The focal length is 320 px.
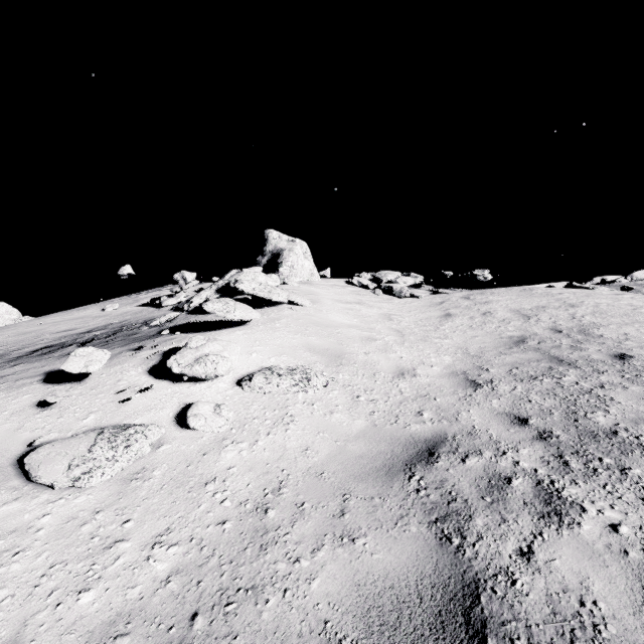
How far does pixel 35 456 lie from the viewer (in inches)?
119

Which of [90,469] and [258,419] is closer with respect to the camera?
[90,469]

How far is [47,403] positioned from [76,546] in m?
2.57

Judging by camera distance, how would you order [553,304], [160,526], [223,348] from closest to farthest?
[160,526], [223,348], [553,304]

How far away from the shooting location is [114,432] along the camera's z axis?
3332mm

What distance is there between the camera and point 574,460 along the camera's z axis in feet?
9.64

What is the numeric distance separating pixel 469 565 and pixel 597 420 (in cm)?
277

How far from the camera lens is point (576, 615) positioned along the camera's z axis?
1.64 m

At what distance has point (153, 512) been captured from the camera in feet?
8.79

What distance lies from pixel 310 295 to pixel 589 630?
387 inches

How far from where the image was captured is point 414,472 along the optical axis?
9.80 ft

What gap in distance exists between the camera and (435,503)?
255 cm

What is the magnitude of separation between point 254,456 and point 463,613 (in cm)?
217

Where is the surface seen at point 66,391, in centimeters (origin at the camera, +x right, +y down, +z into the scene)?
(-348, 95, 439)

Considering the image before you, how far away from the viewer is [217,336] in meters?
6.23

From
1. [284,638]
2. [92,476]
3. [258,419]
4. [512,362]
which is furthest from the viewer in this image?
[512,362]

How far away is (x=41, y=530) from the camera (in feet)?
8.25

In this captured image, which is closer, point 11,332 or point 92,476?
point 92,476

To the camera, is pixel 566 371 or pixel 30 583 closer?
pixel 30 583

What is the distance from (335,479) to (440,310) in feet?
29.7

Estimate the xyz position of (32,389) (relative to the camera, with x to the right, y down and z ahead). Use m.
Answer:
(-4.03, 0.95, 4.48)

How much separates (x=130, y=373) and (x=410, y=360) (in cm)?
477

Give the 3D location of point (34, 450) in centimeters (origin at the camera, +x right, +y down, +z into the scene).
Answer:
(-276, 123, 309)
